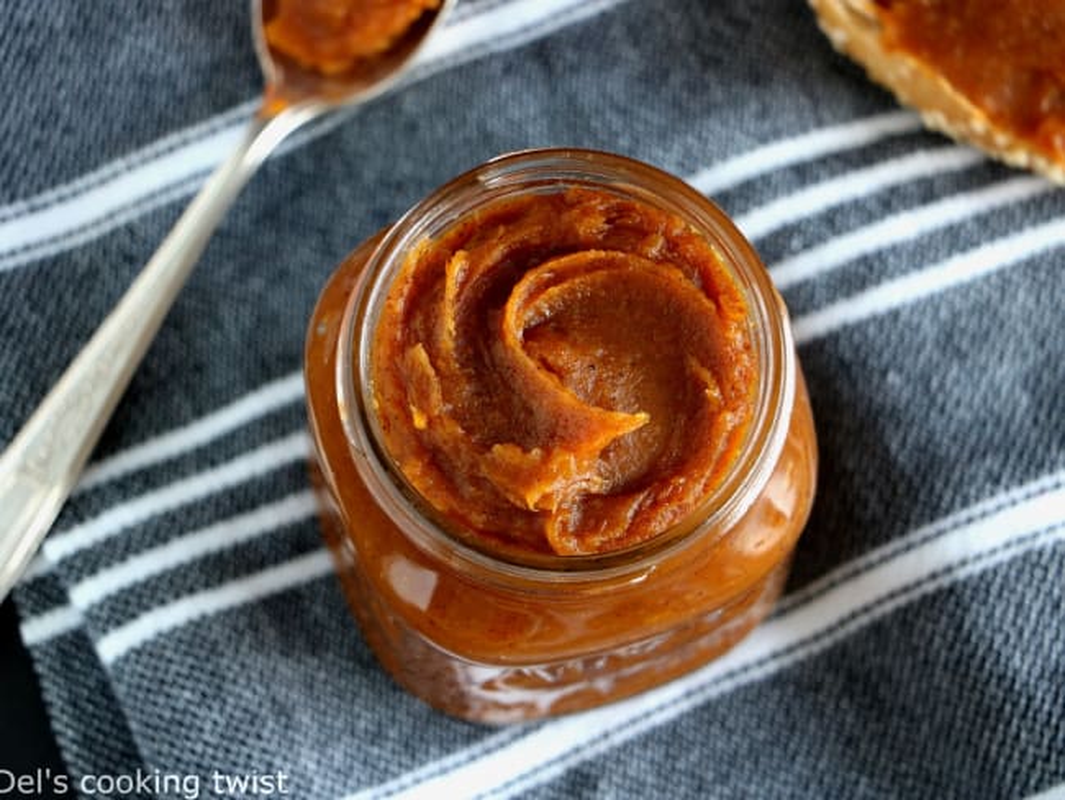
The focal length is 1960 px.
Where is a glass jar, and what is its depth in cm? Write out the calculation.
Location: (551, 602)
Edges: (457, 179), (610, 700)
Size in the image = sqrt((610 - 457)^2 + (700 - 179)^2) = 543 px
True size: about 8.7 cm
Distance = focal length * true size / size in the image = 1960 * 8.7 / 543 = 31.4 cm
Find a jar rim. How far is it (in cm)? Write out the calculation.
Location: (562, 177)
Edges: (339, 351), (795, 368)
Size in the image = sqrt((795 - 339)^2 + (368 - 351)^2) = 456 px
True size: about 7.1 cm
Distance = focal length * true size / size in the image = 1960 * 7.1 / 456 = 30.5 cm
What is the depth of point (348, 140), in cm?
38.0
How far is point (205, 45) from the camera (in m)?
0.38
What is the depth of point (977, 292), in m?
0.37
